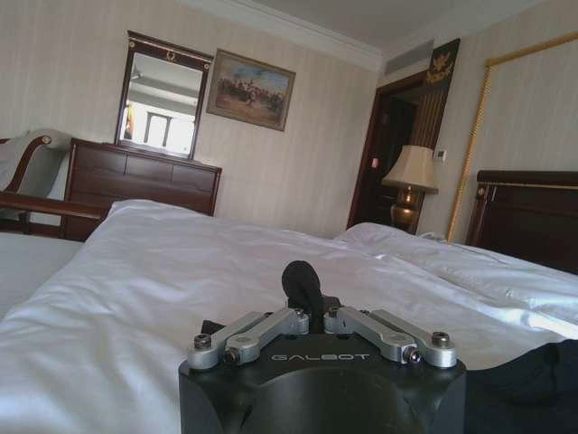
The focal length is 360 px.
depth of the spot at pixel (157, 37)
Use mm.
Close to 3196 millimeters.
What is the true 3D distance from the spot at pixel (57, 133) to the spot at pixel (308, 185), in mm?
approx 2308 millimeters
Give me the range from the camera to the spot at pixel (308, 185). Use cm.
It's about 387.2 centimeters away.
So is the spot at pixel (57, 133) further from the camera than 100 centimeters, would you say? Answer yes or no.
yes
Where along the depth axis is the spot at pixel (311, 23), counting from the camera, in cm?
The depth is 358.1 centimeters.
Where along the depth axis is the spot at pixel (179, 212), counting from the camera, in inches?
Around 55.9 inches.
